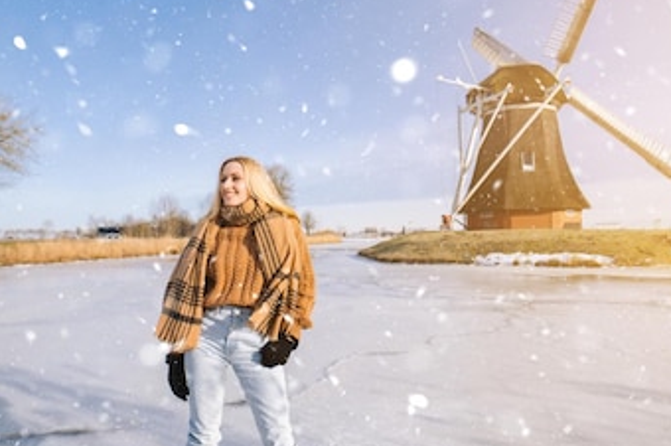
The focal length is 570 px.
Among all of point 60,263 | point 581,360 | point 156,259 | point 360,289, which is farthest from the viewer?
point 156,259

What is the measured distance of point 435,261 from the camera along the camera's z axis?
23.5 metres

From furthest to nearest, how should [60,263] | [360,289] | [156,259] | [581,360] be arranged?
1. [156,259]
2. [60,263]
3. [360,289]
4. [581,360]

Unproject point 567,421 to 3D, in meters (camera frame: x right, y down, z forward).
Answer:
(1.53, 1.33, 4.02)

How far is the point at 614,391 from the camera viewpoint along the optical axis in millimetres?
4789

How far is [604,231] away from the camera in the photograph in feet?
82.6

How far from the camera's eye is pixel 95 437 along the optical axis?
11.4 feet

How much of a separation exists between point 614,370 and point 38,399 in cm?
500

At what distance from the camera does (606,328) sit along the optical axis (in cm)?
778

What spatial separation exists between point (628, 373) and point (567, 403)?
1.26 metres

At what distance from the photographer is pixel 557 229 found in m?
25.9

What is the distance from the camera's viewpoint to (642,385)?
4983mm

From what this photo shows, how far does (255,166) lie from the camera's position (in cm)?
237

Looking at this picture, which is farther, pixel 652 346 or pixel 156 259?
pixel 156 259

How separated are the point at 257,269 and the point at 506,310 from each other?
788 cm

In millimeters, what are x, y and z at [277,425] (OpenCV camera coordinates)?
(-228, 773, 2155)

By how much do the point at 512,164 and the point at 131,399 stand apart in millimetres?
25544

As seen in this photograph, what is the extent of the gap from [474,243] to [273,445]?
22.5m

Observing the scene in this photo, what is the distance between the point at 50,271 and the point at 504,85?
21.7 m

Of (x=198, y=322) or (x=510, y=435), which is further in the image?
(x=510, y=435)

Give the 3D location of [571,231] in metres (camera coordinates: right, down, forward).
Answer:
(9.41, 0.40, 24.64)

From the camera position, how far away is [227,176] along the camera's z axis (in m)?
2.28

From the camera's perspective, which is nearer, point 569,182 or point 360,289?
point 360,289
